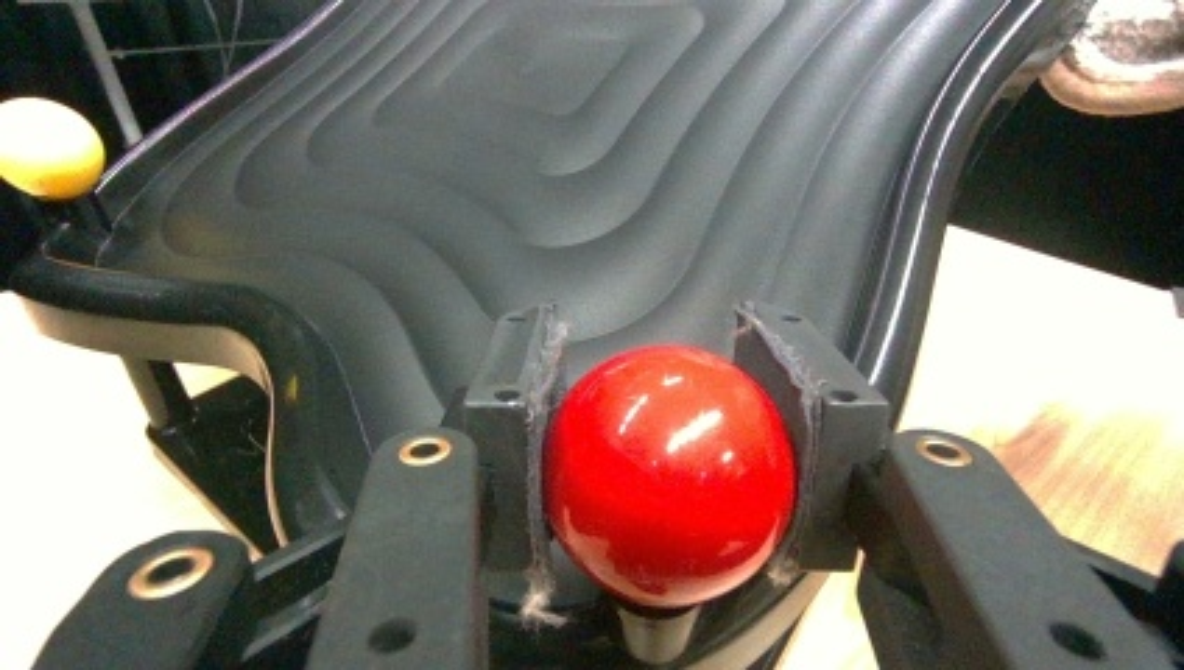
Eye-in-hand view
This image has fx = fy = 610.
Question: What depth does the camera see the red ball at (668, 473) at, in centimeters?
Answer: I'd estimate 7.5 centimeters.

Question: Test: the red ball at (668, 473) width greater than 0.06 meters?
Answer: No

